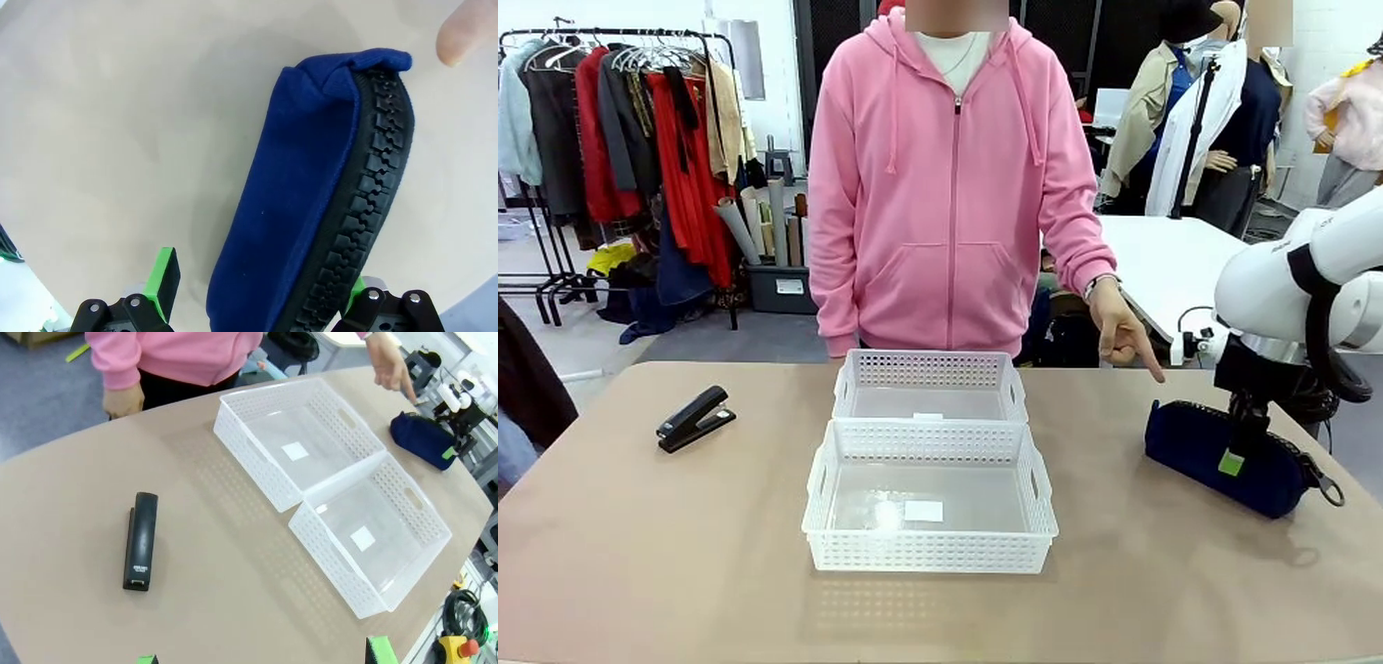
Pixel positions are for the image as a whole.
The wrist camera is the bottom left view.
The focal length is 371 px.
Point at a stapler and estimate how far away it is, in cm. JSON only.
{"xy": [141, 539], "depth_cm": 43.5}
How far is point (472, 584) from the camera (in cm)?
92.5
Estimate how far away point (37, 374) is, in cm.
172.5
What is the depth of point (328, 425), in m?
0.74
